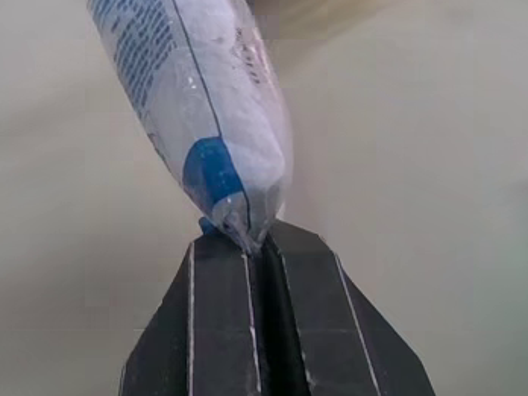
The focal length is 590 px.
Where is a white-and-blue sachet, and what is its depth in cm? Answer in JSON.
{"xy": [190, 73], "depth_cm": 9.4}
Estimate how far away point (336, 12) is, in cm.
19.5
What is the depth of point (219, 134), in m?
0.087
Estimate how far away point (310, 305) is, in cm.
6.9
